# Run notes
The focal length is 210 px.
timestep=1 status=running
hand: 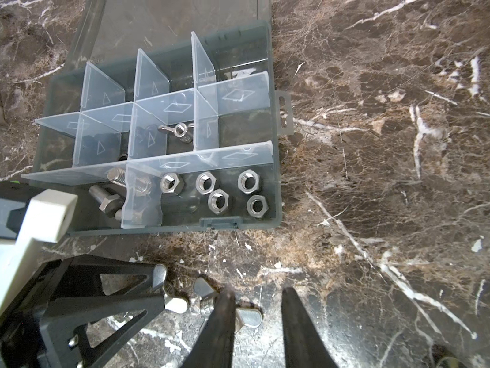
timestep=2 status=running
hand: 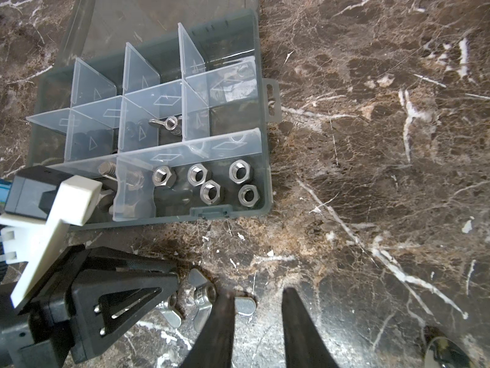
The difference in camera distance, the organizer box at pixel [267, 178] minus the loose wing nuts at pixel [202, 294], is -1.2 in.
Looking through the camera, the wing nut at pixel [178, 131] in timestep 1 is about 10.1 in away.
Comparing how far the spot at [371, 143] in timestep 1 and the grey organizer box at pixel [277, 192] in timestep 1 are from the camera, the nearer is the grey organizer box at pixel [277, 192] in timestep 1.
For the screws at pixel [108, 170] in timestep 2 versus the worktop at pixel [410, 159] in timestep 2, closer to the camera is the worktop.
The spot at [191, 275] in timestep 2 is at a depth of 8.9 in.
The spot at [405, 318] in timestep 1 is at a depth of 6.7 in.
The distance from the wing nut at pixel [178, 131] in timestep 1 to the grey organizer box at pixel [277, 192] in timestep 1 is 5.9 in.
